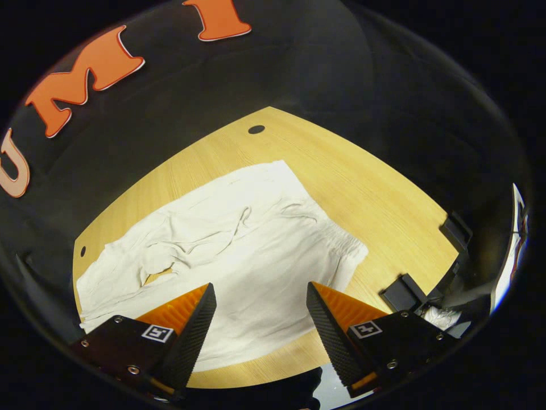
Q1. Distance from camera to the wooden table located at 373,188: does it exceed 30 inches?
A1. no

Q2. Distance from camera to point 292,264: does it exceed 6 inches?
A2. yes

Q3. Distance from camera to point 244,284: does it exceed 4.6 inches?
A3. yes

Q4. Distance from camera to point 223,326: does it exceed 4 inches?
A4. yes

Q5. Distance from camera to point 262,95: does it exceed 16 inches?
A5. yes

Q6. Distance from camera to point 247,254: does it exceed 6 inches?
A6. yes

